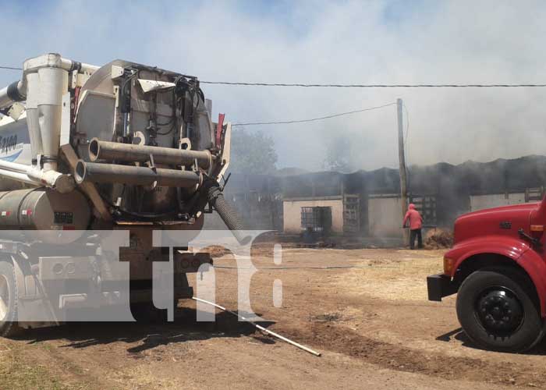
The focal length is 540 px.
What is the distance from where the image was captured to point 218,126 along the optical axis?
8008mm

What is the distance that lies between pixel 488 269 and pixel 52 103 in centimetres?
578

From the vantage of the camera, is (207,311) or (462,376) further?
(207,311)

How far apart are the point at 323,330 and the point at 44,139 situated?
449 cm

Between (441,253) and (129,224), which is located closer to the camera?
(129,224)

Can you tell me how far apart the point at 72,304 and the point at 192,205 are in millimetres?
2033

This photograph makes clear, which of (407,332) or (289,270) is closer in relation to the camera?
(407,332)

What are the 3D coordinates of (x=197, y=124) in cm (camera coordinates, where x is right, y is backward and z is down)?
(-109, -783, -102)

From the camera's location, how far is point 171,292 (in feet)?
24.8

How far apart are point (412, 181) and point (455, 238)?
1939 centimetres

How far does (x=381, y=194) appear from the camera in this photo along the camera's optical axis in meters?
27.0

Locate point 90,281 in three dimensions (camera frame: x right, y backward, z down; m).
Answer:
(-2.35, -6.95, 1.12)

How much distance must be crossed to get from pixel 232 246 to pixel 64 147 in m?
13.6

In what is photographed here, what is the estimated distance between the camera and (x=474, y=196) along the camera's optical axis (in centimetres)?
2342

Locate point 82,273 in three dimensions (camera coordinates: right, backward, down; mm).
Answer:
(-2400, -6812, 987)

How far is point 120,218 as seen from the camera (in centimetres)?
713

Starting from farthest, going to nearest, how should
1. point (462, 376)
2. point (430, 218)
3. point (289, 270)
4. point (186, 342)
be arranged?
1. point (430, 218)
2. point (289, 270)
3. point (186, 342)
4. point (462, 376)

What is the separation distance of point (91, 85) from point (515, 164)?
1959 centimetres

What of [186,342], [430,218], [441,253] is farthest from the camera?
[430,218]

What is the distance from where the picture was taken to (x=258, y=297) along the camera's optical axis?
10102 millimetres

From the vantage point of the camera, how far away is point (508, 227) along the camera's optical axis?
6168mm

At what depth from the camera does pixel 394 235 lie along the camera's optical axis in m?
26.2

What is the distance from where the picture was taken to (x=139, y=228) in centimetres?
728
